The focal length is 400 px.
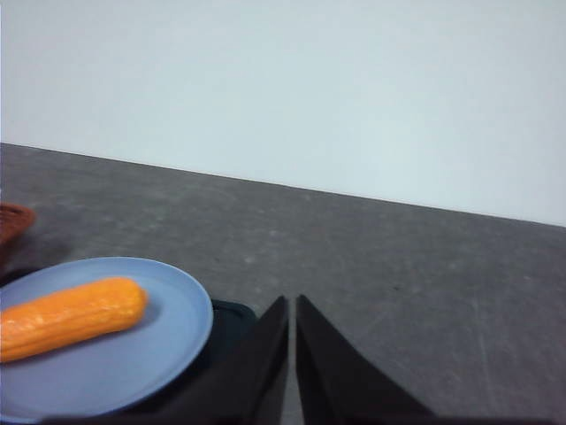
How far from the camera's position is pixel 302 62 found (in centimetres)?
67.4

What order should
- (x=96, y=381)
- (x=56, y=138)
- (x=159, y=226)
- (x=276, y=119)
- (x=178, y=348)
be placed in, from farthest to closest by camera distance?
(x=56, y=138)
(x=276, y=119)
(x=159, y=226)
(x=178, y=348)
(x=96, y=381)

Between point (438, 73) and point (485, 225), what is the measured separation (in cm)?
27.6

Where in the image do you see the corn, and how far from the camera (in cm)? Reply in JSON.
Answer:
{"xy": [69, 316], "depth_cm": 32.8}

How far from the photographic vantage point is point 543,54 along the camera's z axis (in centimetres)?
62.4

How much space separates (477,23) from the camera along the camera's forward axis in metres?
0.620

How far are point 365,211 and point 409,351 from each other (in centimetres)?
34.1

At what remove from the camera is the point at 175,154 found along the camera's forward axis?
768 millimetres

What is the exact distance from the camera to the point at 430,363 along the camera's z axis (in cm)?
38.7

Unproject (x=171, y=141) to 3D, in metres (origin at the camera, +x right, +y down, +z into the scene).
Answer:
(-0.226, -0.133, 0.758)

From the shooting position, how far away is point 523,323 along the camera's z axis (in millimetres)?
460

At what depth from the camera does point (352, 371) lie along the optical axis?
7.8 centimetres

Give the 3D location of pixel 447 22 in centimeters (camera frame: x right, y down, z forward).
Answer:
(24.6, -29.4, 62.5)

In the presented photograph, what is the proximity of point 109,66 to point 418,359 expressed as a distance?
0.686m

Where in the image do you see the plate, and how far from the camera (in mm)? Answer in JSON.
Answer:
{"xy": [168, 336], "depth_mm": 360}

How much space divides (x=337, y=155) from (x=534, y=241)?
361 millimetres

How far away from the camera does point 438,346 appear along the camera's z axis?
410 millimetres

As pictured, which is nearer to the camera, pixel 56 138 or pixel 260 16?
pixel 260 16

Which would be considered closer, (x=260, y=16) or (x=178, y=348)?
(x=178, y=348)
